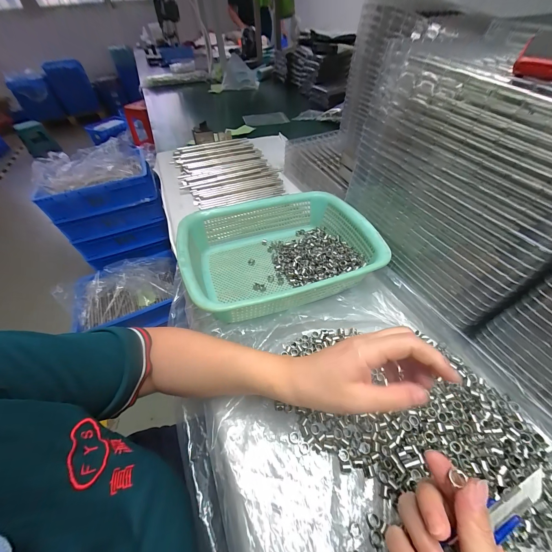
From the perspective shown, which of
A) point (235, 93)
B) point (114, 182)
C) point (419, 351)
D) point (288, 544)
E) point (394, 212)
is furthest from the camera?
point (235, 93)

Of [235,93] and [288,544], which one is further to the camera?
[235,93]

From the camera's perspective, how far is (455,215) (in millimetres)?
289

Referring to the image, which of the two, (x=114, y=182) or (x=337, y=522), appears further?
(x=114, y=182)

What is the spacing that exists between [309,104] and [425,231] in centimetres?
109.1

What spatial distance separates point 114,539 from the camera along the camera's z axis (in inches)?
6.73

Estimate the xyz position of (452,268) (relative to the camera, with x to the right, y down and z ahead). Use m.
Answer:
(0.222, -0.009, 0.307)

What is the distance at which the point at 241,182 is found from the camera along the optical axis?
2.038 feet

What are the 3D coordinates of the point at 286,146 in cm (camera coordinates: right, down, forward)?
(2.9, -34.3, 64.8)

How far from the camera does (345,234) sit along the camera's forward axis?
0.451 meters

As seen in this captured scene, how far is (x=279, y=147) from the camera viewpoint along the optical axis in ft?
2.912

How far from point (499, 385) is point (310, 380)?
10.01 inches

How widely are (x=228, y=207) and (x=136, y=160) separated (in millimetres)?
882

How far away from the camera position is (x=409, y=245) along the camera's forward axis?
34.7 cm

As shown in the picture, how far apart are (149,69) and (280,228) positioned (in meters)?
2.582

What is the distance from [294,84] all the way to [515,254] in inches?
62.47

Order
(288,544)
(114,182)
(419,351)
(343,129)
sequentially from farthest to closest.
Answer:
1. (114,182)
2. (343,129)
3. (288,544)
4. (419,351)

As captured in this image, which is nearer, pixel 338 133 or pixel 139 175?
pixel 338 133

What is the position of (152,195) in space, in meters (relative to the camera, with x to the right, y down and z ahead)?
(-0.517, -0.338, 1.018)

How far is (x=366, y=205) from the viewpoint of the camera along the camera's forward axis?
1.331 feet

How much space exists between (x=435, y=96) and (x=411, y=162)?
0.071 metres

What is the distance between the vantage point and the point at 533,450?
0.245 meters

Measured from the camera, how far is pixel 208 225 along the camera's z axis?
442mm
